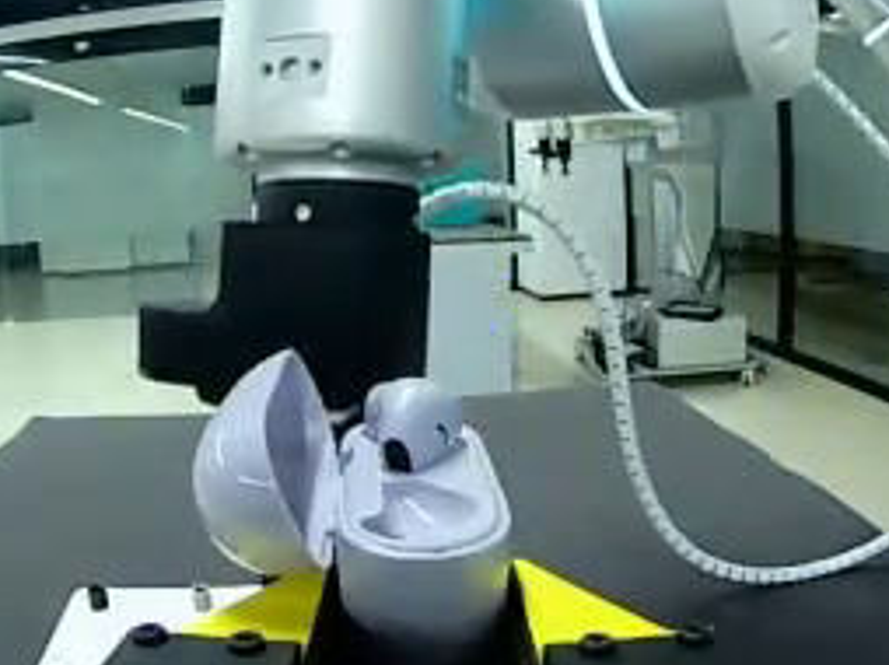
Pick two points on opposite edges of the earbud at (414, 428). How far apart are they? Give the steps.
Real size ≈ 1.4 cm
Opposite edges: (414, 379), (414, 470)
Apparent size = 470 − 379 = 91 px
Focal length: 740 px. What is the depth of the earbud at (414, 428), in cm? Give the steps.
Depth = focal length × real size ÷ apparent size = 740 × 1.4 ÷ 91 = 11.4 cm
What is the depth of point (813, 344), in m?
3.257
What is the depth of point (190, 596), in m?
0.368
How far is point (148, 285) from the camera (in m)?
4.793
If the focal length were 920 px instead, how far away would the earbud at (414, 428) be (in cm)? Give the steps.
Depth = focal length × real size ÷ apparent size = 920 × 1.4 ÷ 91 = 14.2 cm
